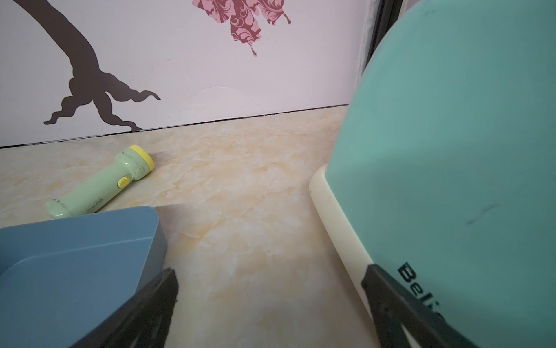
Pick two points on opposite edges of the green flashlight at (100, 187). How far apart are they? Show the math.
True size ≈ 4.2 cm
Edges: (92, 175), (110, 200)
Apparent size = sqrt((110 - 92)^2 + (200 - 175)^2) = 31 px
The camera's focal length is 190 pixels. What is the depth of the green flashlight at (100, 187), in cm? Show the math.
Distance = focal length * true size / apparent size = 190 * 4.2 / 31 = 25.7 cm
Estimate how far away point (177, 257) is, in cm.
20.7
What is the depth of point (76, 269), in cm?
19.9
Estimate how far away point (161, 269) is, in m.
0.199
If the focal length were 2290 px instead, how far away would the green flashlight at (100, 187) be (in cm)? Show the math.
Distance = focal length * true size / apparent size = 2290 * 4.2 / 31 = 310.3 cm
